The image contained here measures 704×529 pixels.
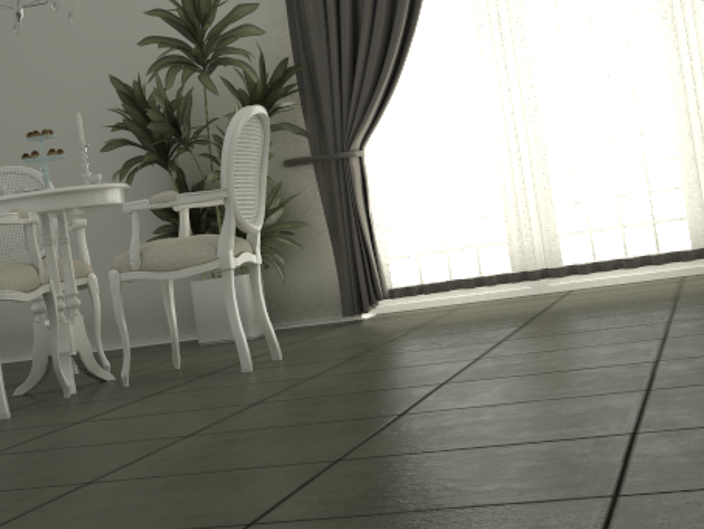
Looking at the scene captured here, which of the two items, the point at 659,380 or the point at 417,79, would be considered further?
the point at 417,79

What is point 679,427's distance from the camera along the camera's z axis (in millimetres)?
2785

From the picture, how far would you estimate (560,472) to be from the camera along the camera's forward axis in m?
2.48

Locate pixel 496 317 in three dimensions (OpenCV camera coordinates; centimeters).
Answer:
(68, 25, 657)

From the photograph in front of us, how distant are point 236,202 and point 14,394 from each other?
1.33 m

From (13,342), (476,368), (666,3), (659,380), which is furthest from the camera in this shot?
(13,342)

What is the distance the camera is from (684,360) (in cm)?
387

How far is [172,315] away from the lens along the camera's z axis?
600 cm

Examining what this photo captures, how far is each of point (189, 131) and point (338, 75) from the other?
91cm

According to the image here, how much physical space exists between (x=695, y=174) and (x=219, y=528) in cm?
552

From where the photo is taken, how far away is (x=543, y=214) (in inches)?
297

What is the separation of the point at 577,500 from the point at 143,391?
3180mm

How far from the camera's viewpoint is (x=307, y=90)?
7749 mm

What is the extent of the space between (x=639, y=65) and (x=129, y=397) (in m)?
3.72

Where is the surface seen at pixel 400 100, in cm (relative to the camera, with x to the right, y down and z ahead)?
(27, -93, 771)

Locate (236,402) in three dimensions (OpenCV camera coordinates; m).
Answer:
(-0.37, 0.44, 4.36)

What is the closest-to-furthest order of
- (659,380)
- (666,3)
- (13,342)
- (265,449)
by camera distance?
(265,449)
(659,380)
(666,3)
(13,342)

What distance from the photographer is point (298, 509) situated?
8.04 ft

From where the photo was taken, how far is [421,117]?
773cm

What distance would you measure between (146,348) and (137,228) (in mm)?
2650

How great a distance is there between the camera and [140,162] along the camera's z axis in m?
7.62

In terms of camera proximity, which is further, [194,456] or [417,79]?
[417,79]
